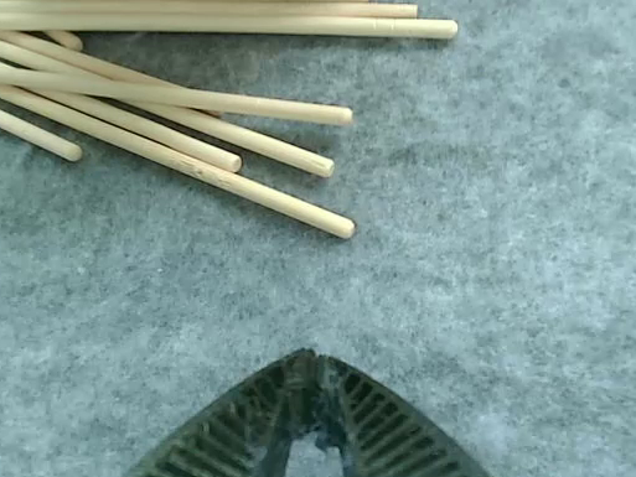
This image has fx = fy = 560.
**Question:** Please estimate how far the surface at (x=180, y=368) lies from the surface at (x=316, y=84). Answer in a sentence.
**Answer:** Between the surface at (x=180, y=368) and the surface at (x=316, y=84), the distance is 9.7 cm.

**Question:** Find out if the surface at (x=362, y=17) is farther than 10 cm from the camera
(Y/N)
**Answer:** Y.

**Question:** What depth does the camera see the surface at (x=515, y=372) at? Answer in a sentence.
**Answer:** As far as I can tell, the surface at (x=515, y=372) is 14.0 cm from the camera.

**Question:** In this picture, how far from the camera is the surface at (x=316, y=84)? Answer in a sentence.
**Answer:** The surface at (x=316, y=84) sits 18.2 cm from the camera.

